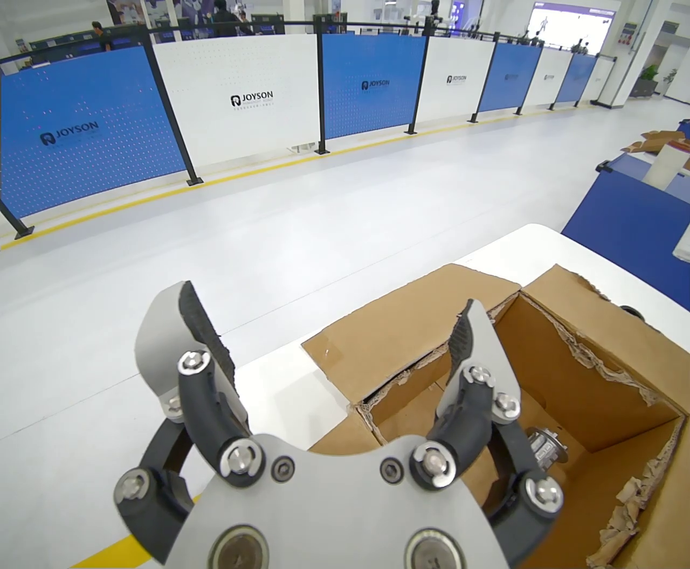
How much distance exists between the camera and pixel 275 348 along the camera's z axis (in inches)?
48.45

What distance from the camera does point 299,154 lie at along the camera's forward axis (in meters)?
2.88

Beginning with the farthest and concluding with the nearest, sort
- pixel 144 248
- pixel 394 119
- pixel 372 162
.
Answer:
1. pixel 394 119
2. pixel 372 162
3. pixel 144 248

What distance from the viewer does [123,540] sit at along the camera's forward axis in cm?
74.4

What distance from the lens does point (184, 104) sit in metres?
1.99

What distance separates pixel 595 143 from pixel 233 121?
511.5 cm

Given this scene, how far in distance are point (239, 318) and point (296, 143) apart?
217.0 cm

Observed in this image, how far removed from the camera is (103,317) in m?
1.33

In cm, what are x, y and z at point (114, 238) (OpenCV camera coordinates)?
(-161.3, -37.4, 180.9)

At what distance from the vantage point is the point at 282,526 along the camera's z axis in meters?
0.06

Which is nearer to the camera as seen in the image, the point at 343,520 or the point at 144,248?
the point at 343,520

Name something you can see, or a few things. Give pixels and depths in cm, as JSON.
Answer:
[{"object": "box", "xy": [565, 345], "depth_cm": 34.9}]

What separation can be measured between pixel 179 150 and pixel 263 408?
2.56 m

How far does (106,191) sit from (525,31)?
26.398ft

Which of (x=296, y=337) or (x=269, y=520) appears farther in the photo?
(x=296, y=337)

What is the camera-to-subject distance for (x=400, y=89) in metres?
3.00

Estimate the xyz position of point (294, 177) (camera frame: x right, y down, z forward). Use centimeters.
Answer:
(-38.9, -108.0, 246.8)

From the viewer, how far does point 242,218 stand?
1.98 m
